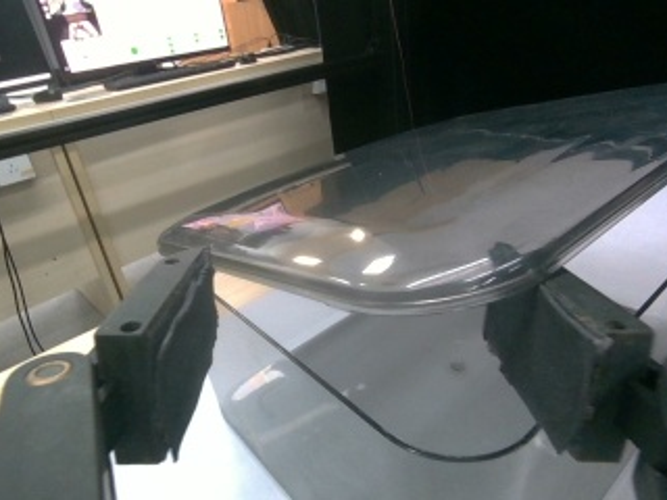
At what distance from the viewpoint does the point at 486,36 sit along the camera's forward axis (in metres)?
1.242

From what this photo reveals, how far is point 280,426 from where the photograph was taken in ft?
0.528

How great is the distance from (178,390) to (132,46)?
168.7 centimetres

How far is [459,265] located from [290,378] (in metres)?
0.066

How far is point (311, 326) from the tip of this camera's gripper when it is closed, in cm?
18.4

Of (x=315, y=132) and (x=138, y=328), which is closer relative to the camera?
(x=138, y=328)

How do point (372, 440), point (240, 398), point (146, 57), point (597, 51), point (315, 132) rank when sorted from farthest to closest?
point (315, 132), point (146, 57), point (597, 51), point (240, 398), point (372, 440)

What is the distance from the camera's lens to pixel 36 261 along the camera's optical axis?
3.845 ft

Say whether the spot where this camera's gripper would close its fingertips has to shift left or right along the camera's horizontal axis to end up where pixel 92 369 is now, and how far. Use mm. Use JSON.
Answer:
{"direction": "left", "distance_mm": 41}

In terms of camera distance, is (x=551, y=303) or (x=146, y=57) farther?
(x=146, y=57)

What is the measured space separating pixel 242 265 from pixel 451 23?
137.5cm

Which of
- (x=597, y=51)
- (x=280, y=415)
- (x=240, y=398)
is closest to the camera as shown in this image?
(x=280, y=415)

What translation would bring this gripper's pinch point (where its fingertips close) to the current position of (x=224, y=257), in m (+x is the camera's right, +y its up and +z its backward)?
(-0.043, 0.004, -0.047)

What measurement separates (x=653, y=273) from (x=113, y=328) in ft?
1.131

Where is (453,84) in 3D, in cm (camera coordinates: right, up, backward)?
(36.4, 50.7, -139.9)

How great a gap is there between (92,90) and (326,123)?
823 millimetres

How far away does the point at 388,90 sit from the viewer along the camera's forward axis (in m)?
1.388

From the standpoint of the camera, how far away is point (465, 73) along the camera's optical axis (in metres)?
1.347

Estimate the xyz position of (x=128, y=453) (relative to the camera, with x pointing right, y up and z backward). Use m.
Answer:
(-0.034, -0.034, -0.073)

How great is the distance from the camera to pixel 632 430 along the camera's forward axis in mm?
70

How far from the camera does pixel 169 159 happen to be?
4.512 ft

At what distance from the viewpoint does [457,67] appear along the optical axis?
4.455 ft

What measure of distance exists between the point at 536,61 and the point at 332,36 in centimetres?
53.1

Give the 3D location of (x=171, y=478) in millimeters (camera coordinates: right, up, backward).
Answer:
(-75, -106, -204)

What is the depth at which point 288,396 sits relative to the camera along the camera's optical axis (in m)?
0.141

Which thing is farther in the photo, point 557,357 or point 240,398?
point 240,398

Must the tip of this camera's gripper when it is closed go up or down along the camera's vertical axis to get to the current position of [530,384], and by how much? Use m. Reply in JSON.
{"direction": "down", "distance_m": 0.019}
